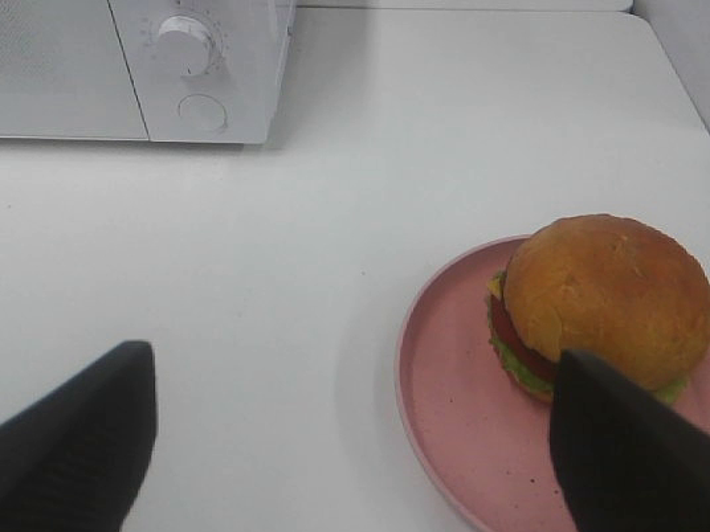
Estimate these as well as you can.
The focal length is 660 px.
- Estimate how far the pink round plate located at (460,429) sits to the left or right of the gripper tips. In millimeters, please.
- 57 mm right
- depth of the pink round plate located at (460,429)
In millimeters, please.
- 357 mm
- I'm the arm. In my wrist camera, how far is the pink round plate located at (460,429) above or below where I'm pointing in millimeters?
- 161 mm down
